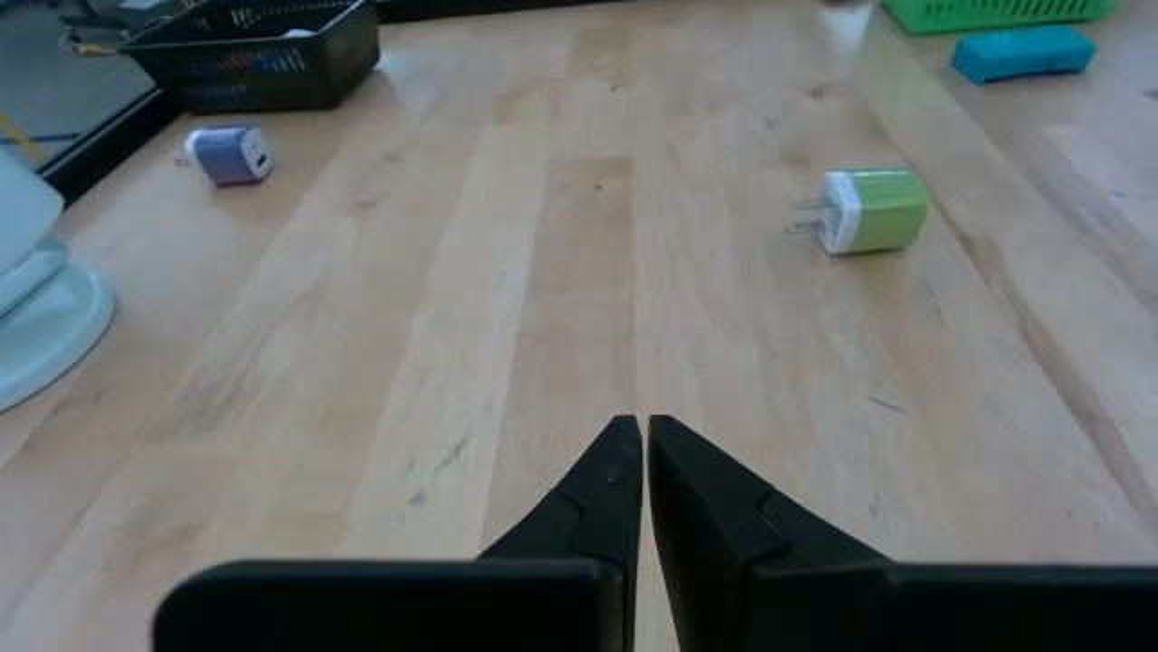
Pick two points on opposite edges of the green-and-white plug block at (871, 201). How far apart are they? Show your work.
Actual size ≈ 3.2 cm
Edges: (870, 170), (873, 251)
Size in the image = sqrt((873 - 870)^2 + (251 - 170)^2) = 81 px
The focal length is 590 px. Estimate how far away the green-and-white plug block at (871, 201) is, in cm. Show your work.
Depth = focal length * actual size / size in the image = 590 * 3.2 / 81 = 23.3 cm
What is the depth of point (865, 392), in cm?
19.7
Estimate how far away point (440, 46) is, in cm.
48.1
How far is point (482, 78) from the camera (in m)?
0.42
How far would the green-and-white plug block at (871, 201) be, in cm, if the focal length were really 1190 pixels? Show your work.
Depth = focal length * actual size / size in the image = 1190 * 3.2 / 81 = 47.0 cm
